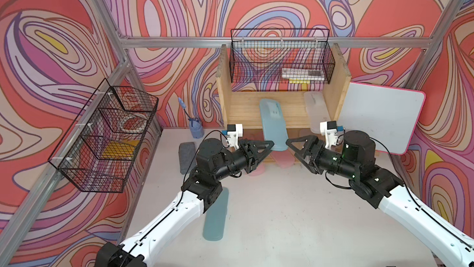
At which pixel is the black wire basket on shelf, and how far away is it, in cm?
(281, 55), 98.2 cm
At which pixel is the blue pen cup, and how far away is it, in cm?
(196, 125), 112.7 cm
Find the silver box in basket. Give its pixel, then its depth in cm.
(294, 75), 83.3 cm
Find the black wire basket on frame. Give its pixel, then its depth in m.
(97, 154), 0.751 m
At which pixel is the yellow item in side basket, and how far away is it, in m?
(124, 148), 0.726 m
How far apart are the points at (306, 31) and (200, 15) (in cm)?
39.6
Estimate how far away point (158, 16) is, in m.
0.858
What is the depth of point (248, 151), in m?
0.629
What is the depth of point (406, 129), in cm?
103.9
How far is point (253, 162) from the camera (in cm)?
65.8
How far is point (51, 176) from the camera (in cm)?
59.9
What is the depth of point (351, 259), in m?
0.825
